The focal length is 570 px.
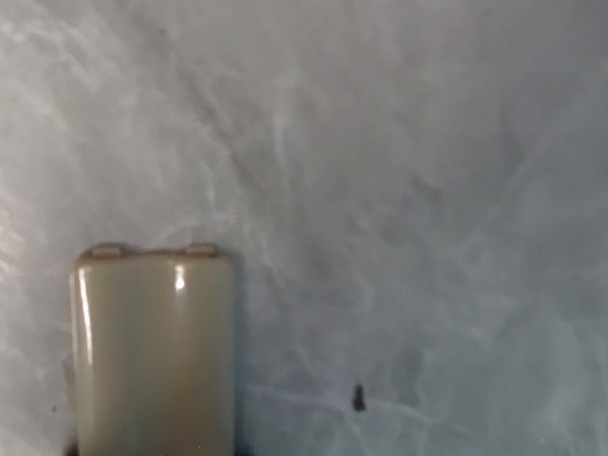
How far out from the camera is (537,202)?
0.299ft

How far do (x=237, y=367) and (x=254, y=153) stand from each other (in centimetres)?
3.4

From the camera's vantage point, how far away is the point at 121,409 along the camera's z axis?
3.27 inches

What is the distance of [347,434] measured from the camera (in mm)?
103

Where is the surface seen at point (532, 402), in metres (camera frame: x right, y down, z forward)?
(0.035, 0.026, 0.107)

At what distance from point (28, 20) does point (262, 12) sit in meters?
0.03

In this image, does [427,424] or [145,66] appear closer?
[145,66]

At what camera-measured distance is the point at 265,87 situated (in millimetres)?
75

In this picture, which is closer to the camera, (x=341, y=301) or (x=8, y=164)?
(x=8, y=164)

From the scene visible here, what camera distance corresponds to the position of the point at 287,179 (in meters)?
0.08

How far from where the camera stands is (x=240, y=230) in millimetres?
83

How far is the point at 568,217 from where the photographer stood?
93 millimetres

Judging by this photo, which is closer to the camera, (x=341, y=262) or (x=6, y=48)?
(x=6, y=48)

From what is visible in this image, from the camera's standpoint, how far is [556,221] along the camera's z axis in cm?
9.3

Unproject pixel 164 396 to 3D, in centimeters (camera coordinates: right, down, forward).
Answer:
(-2.1, 2.3, 8.4)

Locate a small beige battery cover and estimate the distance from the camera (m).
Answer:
[153,374], 0.083 m

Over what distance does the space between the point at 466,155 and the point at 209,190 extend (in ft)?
0.12
